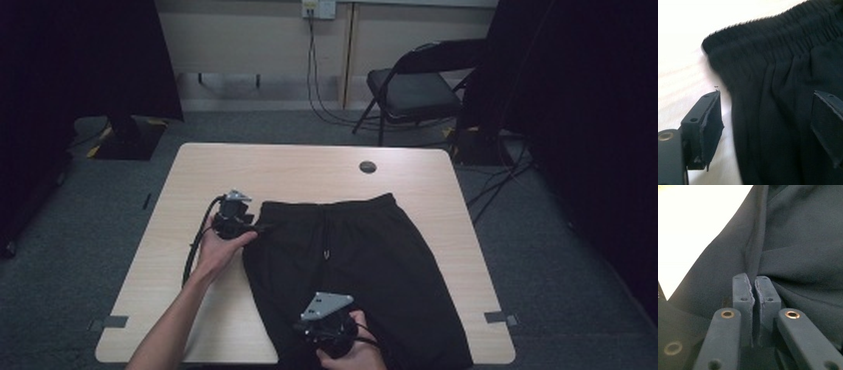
[request] Estimate how far from the lens the black fabric at <755, 253> is.
[reply] 16.0 cm
[request] i need the depth for point <823, 264>
[reply] 14.7 cm
[request] Order point <691, 257> and point <770, 208> by distance to the camera: which is closest?
[reply] point <691, 257>
[request] Give me the range from the camera to point <734, 206>.
[reply] 19.8 cm
[request] What's the z-distance of point <659, 237> from the camera?
[reply] 17.5 cm
[request] Checking: how far is point <749, 216> from my camera right now?
[reply] 18.9 cm
